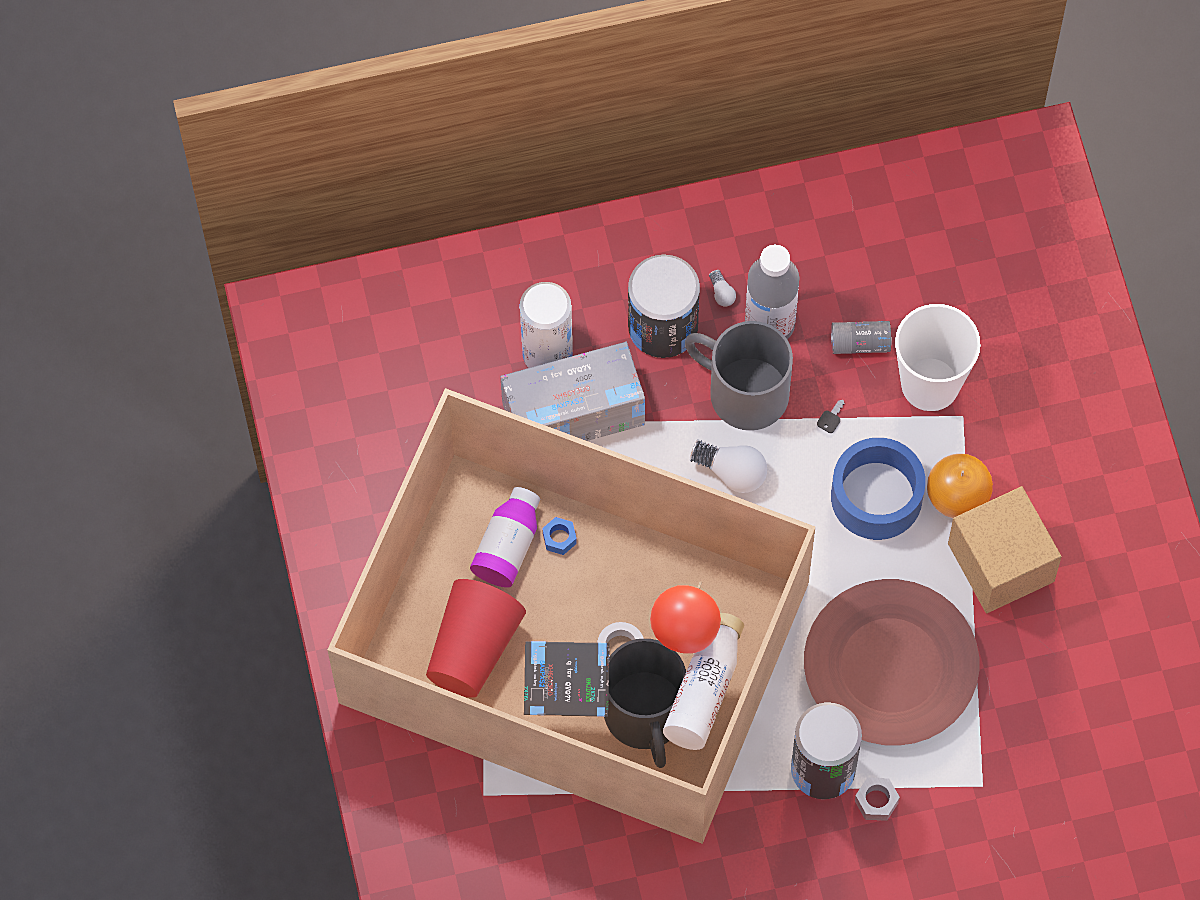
Range to the cup at pixel x=472, y=636?
4.18 m.
Range to the bulb at pixel x=722, y=289?
4.38 m.
Range to the box at pixel x=566, y=678?
4.10 m.
Range to the bottle at pixel x=507, y=539?
4.25 m.
Range to the point at x=309, y=710?
5.06 m.
